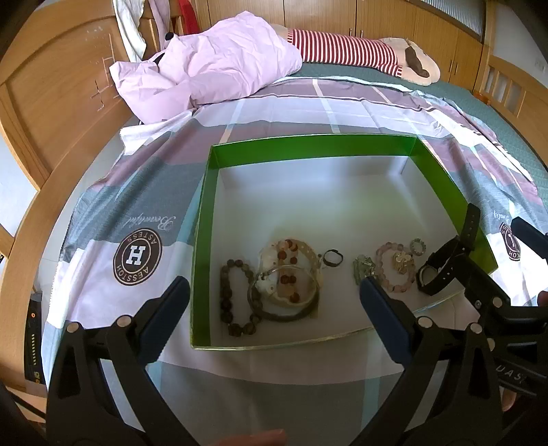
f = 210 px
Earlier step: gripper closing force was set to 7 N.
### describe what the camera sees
A green-sided box with a white interior sits on a striped cloth, holding bracelets and a black strap-like item, with black gripper parts in the foreground.

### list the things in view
Green and white box, bracelets, black strap-like item, striped cloth, pink bundled fabric, long plush toy, wooden panels and black gripper parts.

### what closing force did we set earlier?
7 N

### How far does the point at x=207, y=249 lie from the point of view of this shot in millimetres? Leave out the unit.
172

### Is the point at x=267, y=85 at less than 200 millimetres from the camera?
No

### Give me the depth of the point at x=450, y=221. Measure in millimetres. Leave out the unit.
187

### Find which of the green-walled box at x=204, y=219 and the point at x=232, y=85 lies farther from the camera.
point at x=232, y=85

